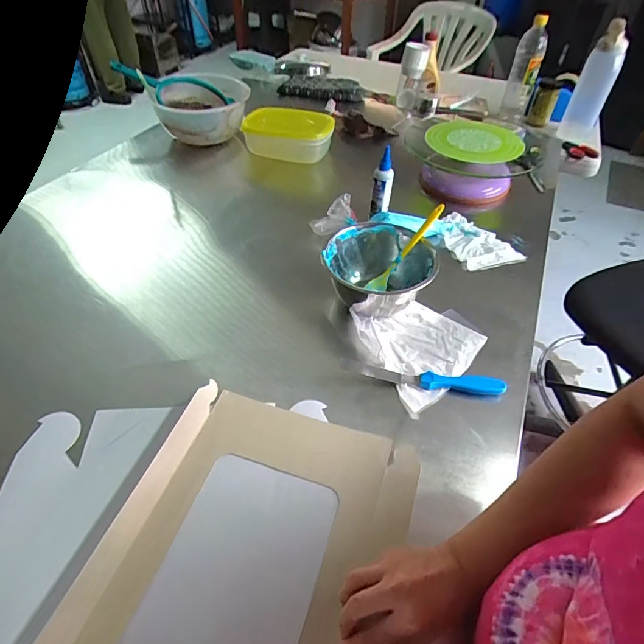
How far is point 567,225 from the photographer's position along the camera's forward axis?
6.765ft

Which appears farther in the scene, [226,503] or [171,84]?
[171,84]

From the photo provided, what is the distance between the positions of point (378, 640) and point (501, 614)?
114 mm

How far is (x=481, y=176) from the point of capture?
0.830 metres

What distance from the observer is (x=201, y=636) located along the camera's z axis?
0.393 m

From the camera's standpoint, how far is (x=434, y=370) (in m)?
0.583

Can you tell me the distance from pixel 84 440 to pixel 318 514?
297mm

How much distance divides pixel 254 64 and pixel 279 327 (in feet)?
3.874

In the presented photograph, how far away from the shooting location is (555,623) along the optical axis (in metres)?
0.253

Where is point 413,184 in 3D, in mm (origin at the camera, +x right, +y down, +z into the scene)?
(228, -343, 1026)

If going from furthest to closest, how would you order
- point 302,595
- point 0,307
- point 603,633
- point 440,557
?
1. point 0,307
2. point 302,595
3. point 440,557
4. point 603,633

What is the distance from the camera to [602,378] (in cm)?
152.7

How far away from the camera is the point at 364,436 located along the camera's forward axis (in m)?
0.508

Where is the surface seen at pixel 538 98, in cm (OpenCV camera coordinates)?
(64.3, -66.4, 122.4)

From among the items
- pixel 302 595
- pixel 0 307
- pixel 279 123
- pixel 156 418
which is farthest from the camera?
pixel 279 123

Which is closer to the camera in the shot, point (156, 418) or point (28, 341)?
point (156, 418)

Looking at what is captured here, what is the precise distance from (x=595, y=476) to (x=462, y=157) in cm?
69.5

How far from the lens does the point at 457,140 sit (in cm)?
93.5

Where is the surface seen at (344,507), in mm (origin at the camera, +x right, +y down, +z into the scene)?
(25, 208, 461)

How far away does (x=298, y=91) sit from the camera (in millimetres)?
1323

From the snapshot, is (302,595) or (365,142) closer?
(302,595)

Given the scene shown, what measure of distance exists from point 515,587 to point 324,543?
0.210m

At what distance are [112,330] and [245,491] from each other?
383 millimetres
